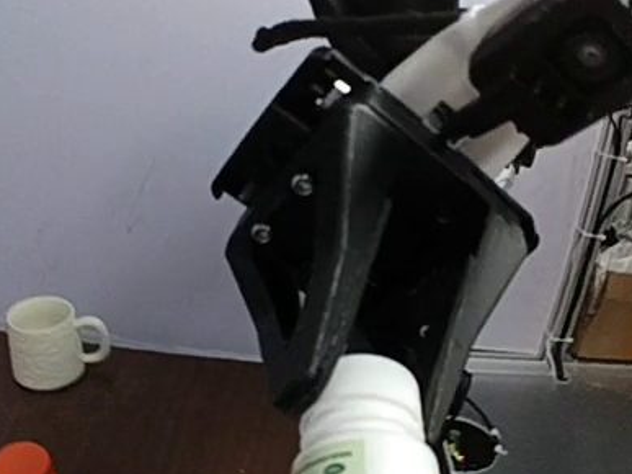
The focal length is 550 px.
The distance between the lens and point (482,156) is 172 millimetres.
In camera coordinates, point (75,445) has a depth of 542 millimetres.
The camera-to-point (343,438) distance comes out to 93 millimetres.
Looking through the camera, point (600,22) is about 112 millimetres away.
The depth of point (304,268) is 165 millimetres.
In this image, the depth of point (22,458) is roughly 381 millimetres.
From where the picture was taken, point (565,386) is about 721 millimetres away.
